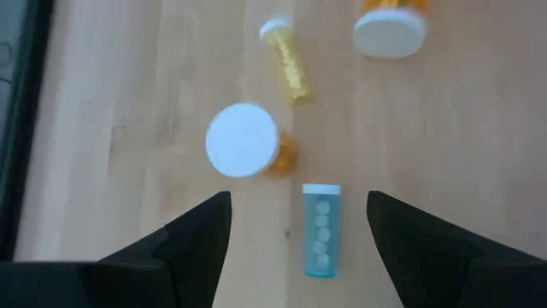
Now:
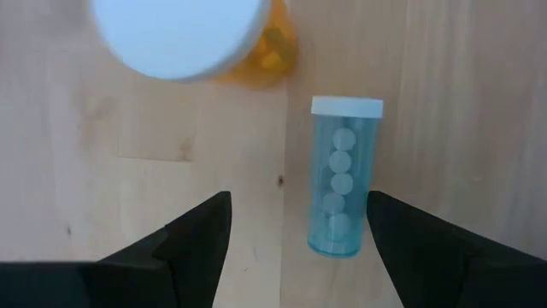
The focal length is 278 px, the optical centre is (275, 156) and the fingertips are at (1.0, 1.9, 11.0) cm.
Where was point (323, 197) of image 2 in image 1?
[313, 243]
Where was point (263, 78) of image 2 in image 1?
[276, 173]
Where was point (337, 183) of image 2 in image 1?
[321, 234]
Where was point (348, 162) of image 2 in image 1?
[326, 221]
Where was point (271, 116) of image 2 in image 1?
[281, 195]
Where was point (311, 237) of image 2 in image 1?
[306, 268]
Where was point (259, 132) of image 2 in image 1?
[274, 204]
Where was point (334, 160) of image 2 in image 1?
[318, 220]
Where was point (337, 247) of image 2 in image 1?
[322, 272]
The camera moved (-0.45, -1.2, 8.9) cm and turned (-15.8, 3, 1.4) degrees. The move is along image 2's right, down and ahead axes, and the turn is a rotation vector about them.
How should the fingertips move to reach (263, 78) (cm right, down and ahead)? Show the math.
In image 1: (276, 173)
Lens distortion: small, but the shift is too small to rely on once the turn is undone
Depth by eye ≈ 11.4 cm
Right of the camera = (x - centre x) * depth / focal length = (263 - 275) * 11.4 / 278 = -0.5 cm
Down from the camera = (y - centre y) * depth / focal length = (78 - 156) * 11.4 / 278 = -3.2 cm
Offset = (right, down, depth) - fingertips = (-0.5, -3.2, 11.4) - (1.0, 1.9, 11.0) = (-1.5, -5.1, 0.4) cm
Is that point where the fingertips would close? no
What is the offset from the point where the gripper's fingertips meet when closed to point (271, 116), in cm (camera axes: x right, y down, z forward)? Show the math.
In image 1: (281, 195)
Lens distortion: small
Corrected for the turn = (281, 195) rotated by (15.8, -3, -1.4) degrees = (266, 118)
Parallax in x = 266 - 271 = -5 px, too small to triangulate
Depth by eye ≈ 12.7 cm
Right of the camera = (x - centre x) * depth / focal length = (271 - 275) * 12.7 / 278 = -0.2 cm
Down from the camera = (y - centre y) * depth / focal length = (116 - 156) * 12.7 / 278 = -1.8 cm
Offset = (right, down, depth) - fingertips = (-0.2, -1.8, 12.7) - (1.0, 1.9, 11.0) = (-1.2, -3.7, 1.7) cm
Is that point where the fingertips would close? no
